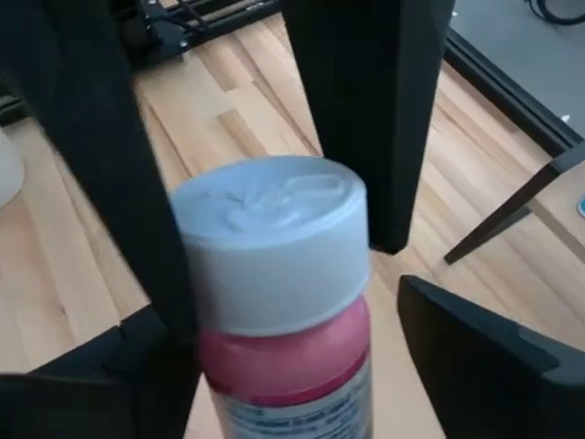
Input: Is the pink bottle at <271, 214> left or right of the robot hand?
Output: left
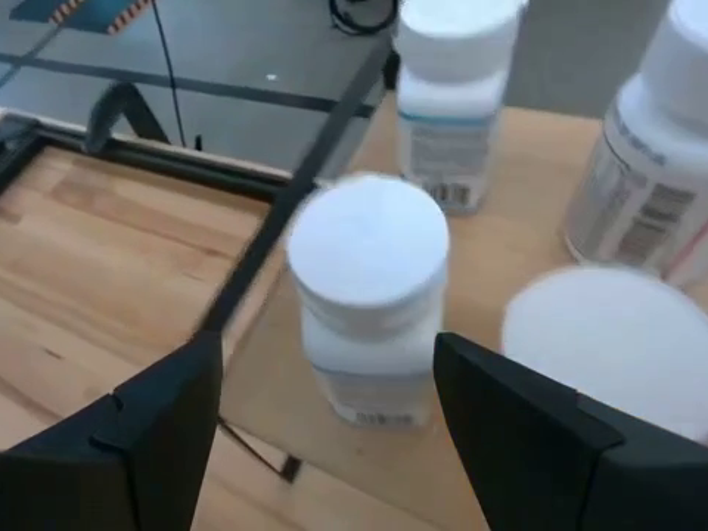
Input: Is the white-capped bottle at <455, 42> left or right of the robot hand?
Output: right
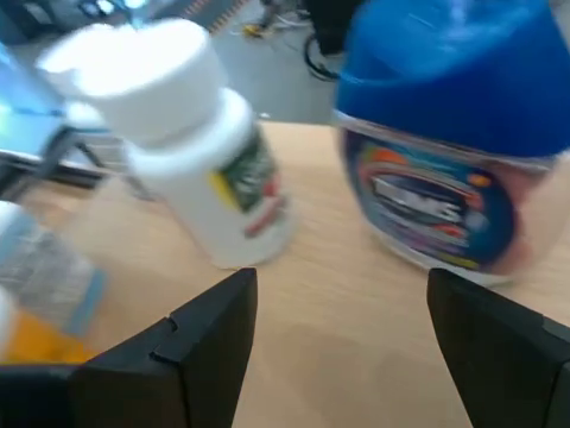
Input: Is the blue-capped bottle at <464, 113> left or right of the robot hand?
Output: right
